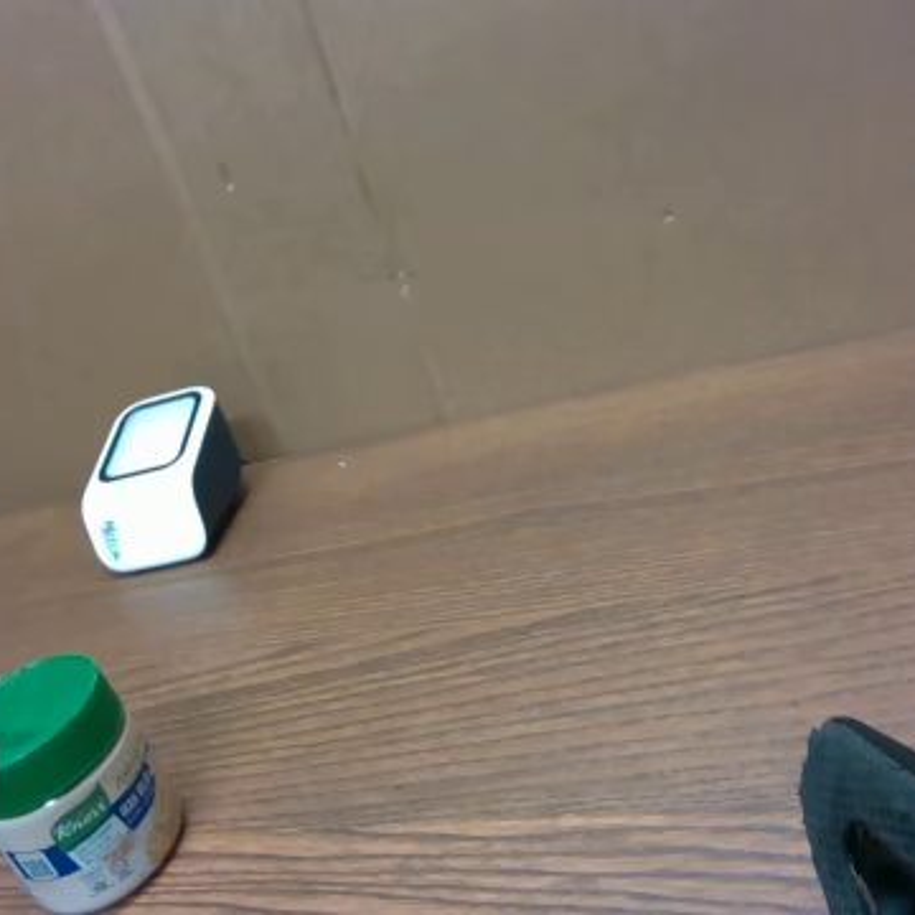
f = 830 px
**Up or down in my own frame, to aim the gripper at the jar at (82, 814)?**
Shift down.

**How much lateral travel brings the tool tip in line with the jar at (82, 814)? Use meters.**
Best guess: 0.124 m left.

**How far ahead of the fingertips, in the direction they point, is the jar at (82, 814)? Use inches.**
About 5.9 in.

